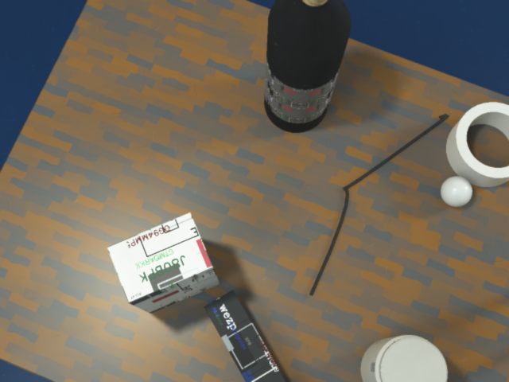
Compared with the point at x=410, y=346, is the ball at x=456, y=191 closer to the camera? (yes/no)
no
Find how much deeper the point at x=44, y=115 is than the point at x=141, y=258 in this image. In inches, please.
around 8.4 inches
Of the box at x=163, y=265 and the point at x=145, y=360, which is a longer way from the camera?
the point at x=145, y=360
